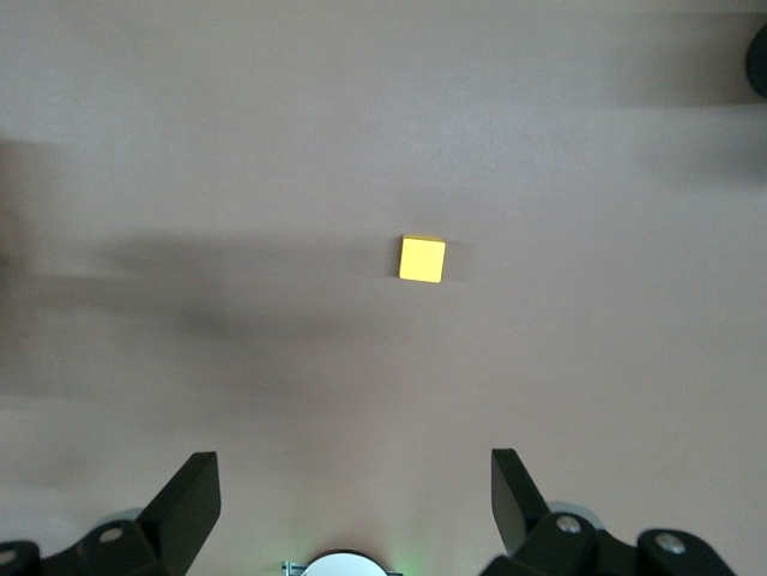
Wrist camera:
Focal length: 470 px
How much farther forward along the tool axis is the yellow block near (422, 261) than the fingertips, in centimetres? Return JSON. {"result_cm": 39.5}
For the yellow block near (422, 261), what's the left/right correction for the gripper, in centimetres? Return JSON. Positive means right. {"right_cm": 5.7}
